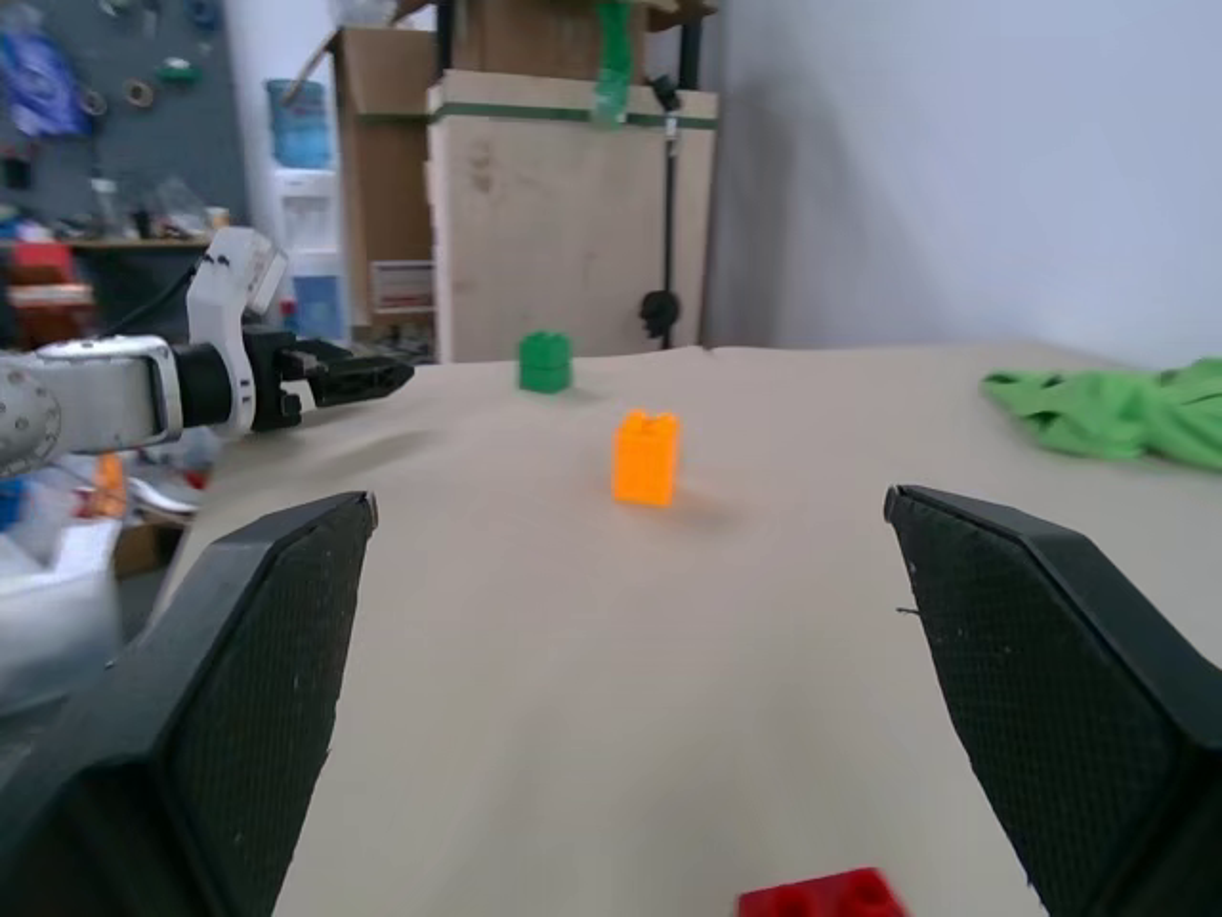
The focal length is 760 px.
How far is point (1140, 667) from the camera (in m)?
0.061
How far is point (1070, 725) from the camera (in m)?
0.067
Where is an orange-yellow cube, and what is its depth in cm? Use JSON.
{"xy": [646, 444], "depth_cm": 39.6}
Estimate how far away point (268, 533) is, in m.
0.080
